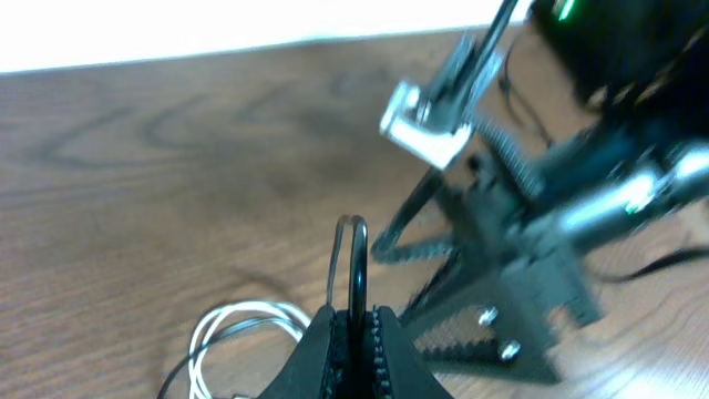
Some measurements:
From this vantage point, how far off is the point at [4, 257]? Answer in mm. 300 mm
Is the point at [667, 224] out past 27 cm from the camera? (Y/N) Y
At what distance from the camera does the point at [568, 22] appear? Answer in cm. 17.1 cm
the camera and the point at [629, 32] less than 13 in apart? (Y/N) Y
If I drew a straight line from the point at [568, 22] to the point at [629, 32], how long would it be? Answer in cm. 2.6 cm
